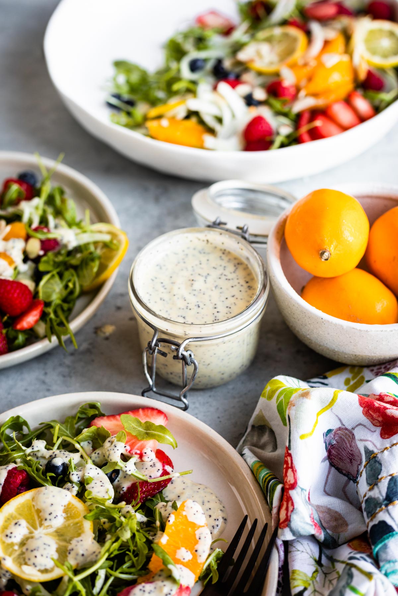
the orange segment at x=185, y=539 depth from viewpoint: 0.490 m
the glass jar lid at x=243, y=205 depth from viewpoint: 0.691 m
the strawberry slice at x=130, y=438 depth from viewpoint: 0.536 m
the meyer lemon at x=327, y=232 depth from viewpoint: 0.545 m
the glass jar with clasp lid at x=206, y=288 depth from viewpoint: 0.589 m
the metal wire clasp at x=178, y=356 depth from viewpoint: 0.546 m
